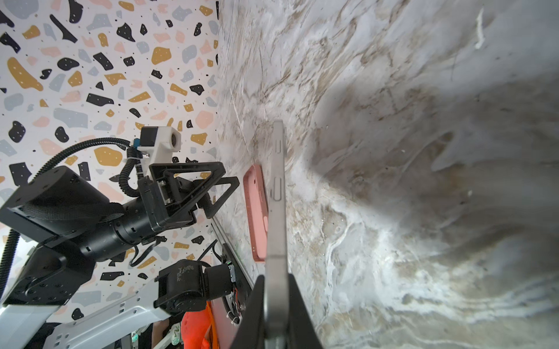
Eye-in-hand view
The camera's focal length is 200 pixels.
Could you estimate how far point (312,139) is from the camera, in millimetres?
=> Approximately 212 millimetres.
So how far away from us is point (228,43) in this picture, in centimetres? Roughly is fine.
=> Close to 50 centimetres.
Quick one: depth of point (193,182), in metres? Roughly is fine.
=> I'd say 0.26 metres.
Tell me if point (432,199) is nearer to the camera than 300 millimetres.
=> Yes.
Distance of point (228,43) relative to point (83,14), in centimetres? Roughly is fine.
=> I get 38 centimetres.
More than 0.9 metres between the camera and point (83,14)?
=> No.
